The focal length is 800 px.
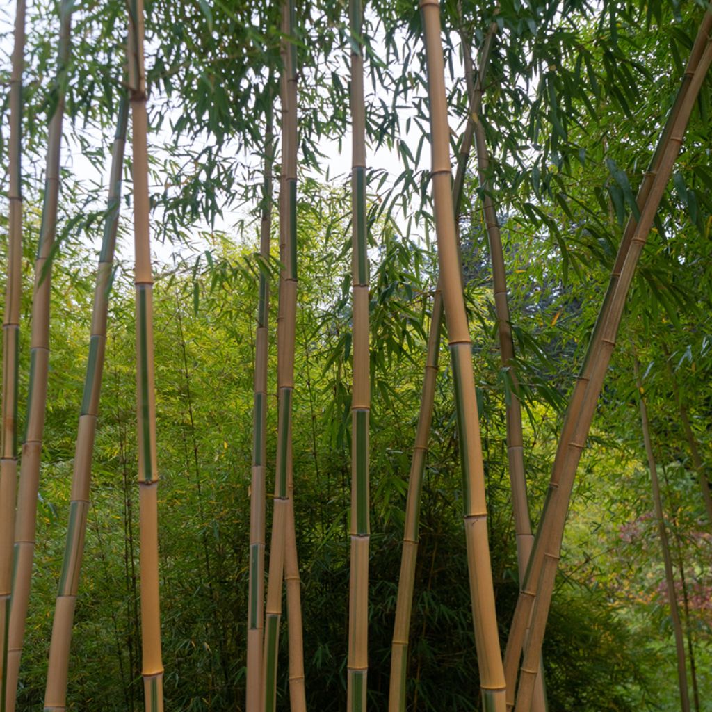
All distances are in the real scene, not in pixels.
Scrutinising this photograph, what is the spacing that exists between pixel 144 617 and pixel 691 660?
4.08 meters

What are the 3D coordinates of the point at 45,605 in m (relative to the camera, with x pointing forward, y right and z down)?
(4.06, -1.57, 1.27)

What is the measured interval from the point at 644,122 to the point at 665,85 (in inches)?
7.9

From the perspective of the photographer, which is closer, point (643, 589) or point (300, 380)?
point (300, 380)

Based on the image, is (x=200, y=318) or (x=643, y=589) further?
(x=643, y=589)

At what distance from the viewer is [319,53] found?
8.93 ft

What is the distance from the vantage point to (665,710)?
529cm

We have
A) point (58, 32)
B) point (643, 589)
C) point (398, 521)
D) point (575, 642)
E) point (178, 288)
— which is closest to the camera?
point (58, 32)

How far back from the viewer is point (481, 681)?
1.63 metres

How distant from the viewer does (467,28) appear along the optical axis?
2611mm

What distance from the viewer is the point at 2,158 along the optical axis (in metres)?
2.38

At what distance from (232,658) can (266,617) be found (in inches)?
63.1

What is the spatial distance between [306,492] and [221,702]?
1.02 m

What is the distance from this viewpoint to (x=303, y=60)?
2549 mm

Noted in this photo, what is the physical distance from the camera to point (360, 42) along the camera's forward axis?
5.56 ft

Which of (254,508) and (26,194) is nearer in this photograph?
(254,508)

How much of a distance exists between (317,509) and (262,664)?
5.25 feet

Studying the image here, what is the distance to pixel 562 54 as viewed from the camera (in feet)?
8.52

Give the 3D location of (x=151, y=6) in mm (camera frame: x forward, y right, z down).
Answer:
(2441, -621, -1063)

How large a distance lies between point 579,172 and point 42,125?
2348 mm

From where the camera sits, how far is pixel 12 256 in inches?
82.4

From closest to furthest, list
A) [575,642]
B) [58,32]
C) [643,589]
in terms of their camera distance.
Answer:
[58,32]
[575,642]
[643,589]

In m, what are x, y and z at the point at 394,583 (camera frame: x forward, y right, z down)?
(3.75, 0.18, 1.06)
